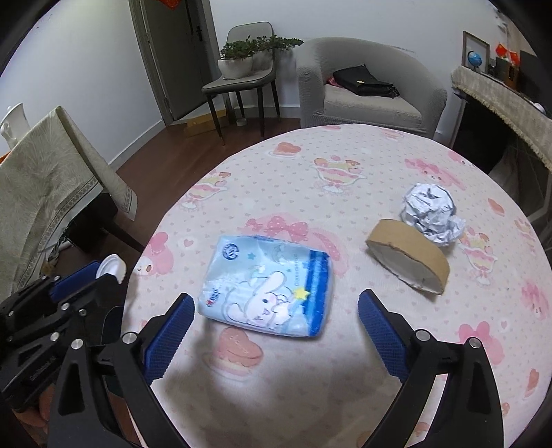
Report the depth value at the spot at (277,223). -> 6.7 inches
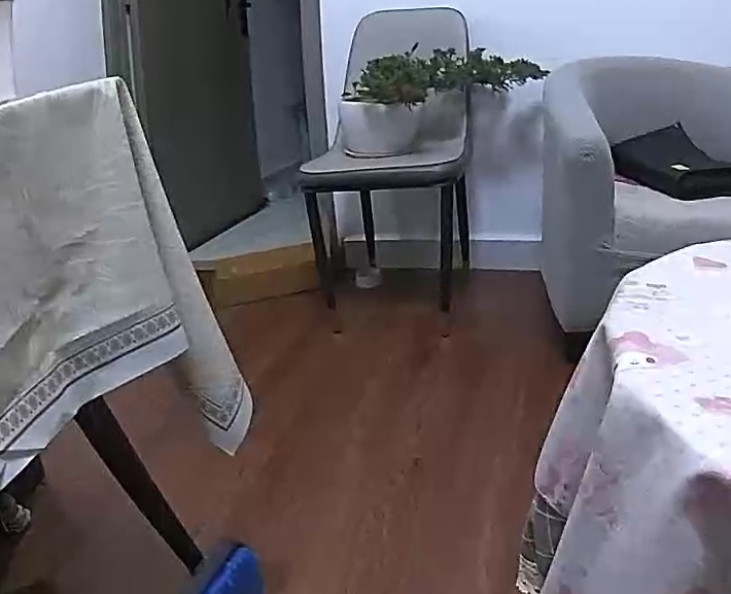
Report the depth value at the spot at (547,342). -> 58.0 inches
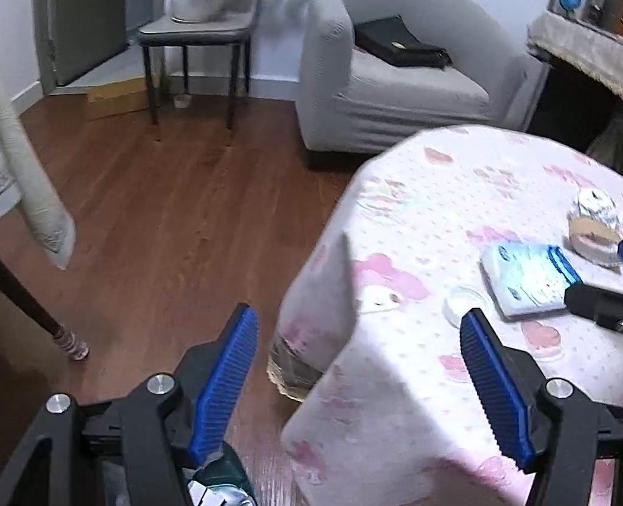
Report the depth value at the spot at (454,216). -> 11.2 inches
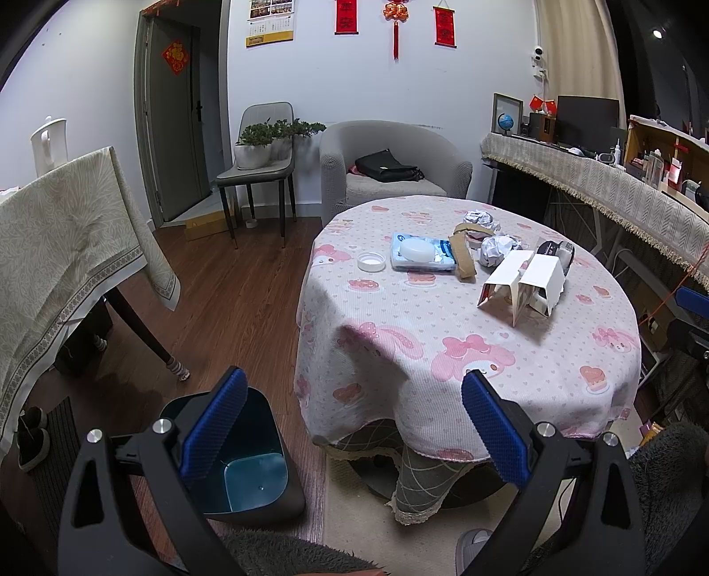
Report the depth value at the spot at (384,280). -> 10.9 inches
